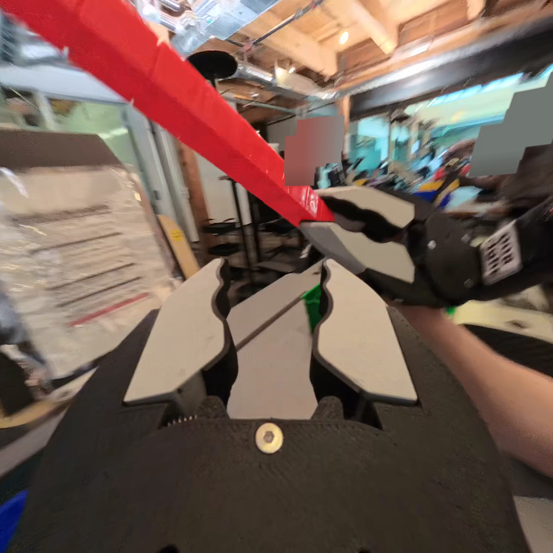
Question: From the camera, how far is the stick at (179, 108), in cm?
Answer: 9.3 centimetres

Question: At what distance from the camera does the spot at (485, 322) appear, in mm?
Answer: 556 millimetres

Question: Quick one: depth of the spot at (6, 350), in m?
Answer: 0.291 metres

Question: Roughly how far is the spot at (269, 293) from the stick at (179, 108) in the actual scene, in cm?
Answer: 75.6 centimetres

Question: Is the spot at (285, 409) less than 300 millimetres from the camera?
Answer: no

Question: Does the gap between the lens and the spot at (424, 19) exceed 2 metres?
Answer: yes

